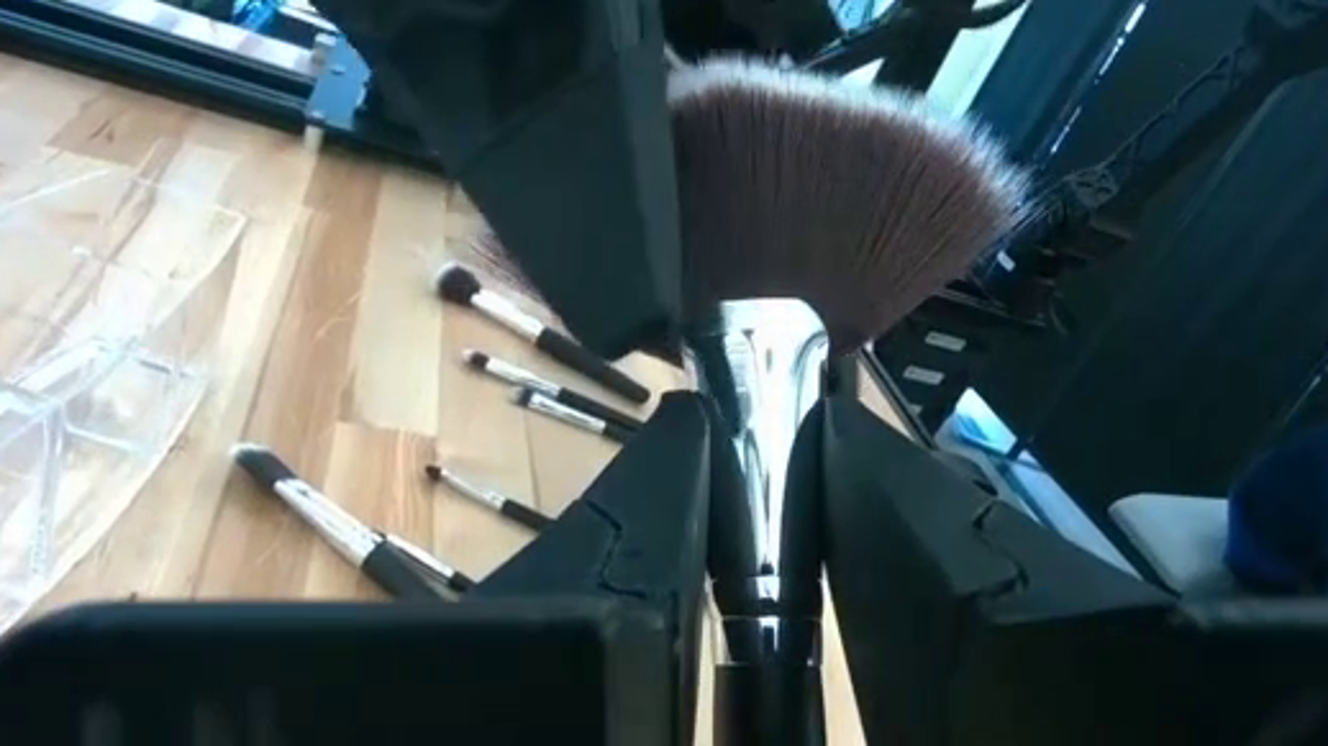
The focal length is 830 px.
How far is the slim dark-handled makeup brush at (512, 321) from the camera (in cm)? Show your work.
True size ≈ 13.3 cm
Opposite edges: (440, 274), (632, 401)
Size in the image = √((632 − 440)² + (401 − 274)²) = 230 px
Distance from the camera = focal length × true size ÷ size in the image = 830 × 13.3 ÷ 230 = 48.0 cm
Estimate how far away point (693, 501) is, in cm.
7.6
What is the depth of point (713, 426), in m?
0.10
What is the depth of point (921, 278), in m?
0.10
